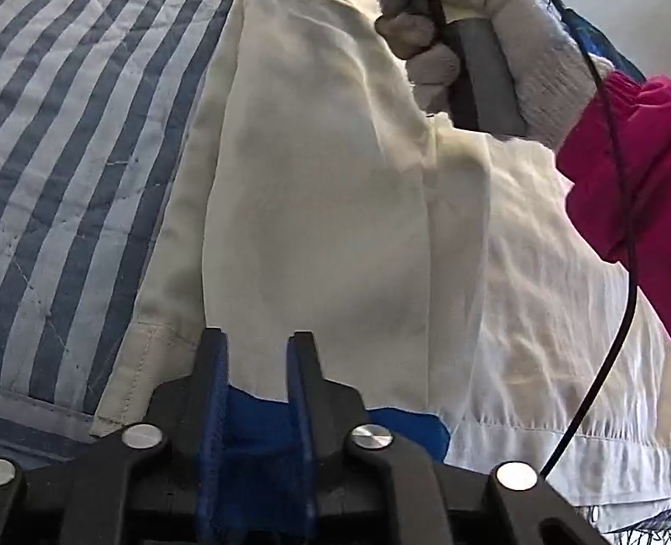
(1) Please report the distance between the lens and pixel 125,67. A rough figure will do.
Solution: Around 23 centimeters
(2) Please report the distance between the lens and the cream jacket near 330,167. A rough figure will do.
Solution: Around 24 centimeters
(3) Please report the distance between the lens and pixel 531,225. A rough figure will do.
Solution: Around 35 centimeters
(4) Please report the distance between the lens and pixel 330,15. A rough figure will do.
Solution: Around 29 centimeters
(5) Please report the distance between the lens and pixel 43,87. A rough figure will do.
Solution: Around 19 centimeters
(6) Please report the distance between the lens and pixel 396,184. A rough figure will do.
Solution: Around 25 centimeters
